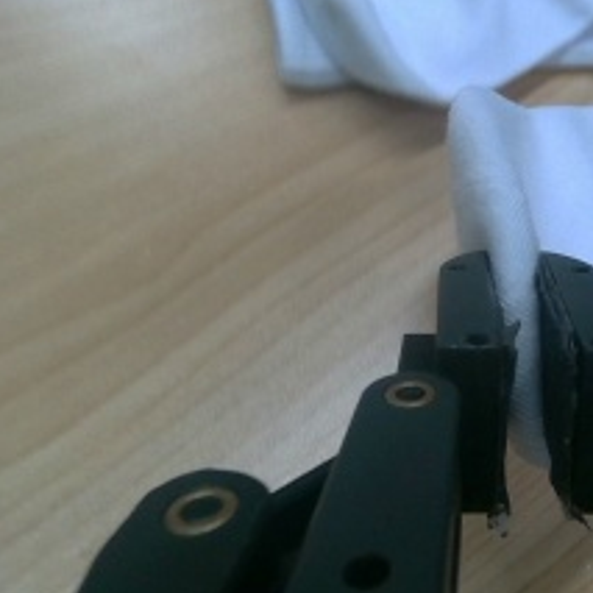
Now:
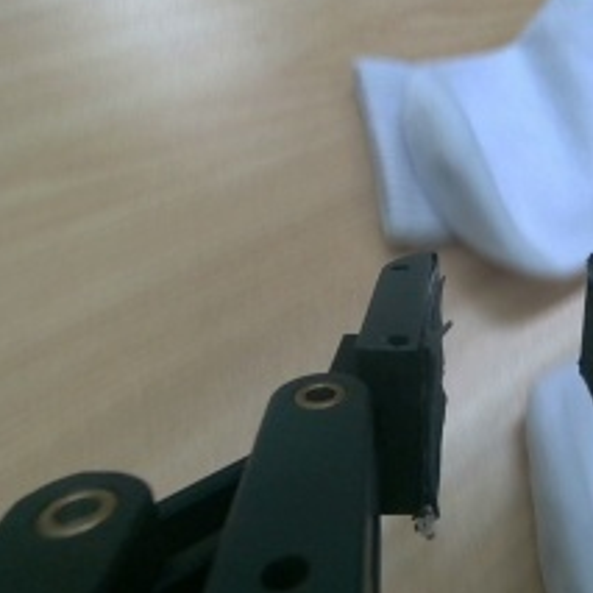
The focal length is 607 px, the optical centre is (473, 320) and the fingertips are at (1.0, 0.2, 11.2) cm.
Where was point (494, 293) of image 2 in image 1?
[389, 129]
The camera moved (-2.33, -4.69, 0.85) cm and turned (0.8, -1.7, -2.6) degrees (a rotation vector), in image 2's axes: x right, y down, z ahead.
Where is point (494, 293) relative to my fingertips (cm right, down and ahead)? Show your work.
Match in image 1: (389, 129)
Lens distortion: small
With the camera's turn undone = (389, 129) rotated by (-0.8, 1.7, 2.6) degrees = (416, 136)
Shift in y = 136 − 293 = -157 px
Pixels from centre = 136 − 320 = -184 px
Depth = (focal length × move down − pixels from centre × move ahead) / shift = (607 × (-4.69) − (-184) × 0.85) / (-157) = (-2846.83 − (-156.4)) / (-157) = -2690.43 / (-157) = 17.1 cm
Right of the camera = (x − centre x) × depth / focal length = (494 − 473) × 17.1 / 607 = 0.6 cm
Down from the camera = (y − centre y) × depth / focal length = (293 − 320) × 17.1 / 607 = -0.8 cm
Offset = (right, down, depth) − fingertips = (0.6, -0.8, 17.1) − (1.0, 0.2, 11.2) = (-0.4, -1.0, 5.9) cm
Would the fingertips close on that exact spot? no
